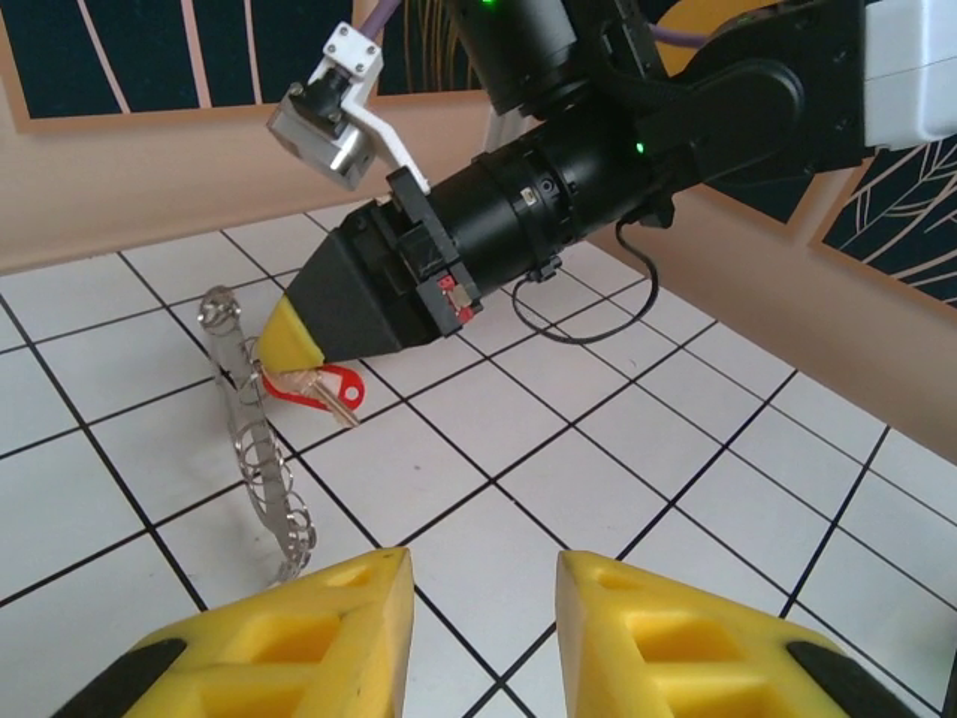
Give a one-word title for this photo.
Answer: Robotics
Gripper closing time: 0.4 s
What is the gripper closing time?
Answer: 0.4 s
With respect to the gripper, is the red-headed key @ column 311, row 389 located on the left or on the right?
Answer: Left
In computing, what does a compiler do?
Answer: Translates source code into machine code
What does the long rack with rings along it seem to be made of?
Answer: Shiny metal
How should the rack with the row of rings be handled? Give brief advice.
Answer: Grip its solid strip gently
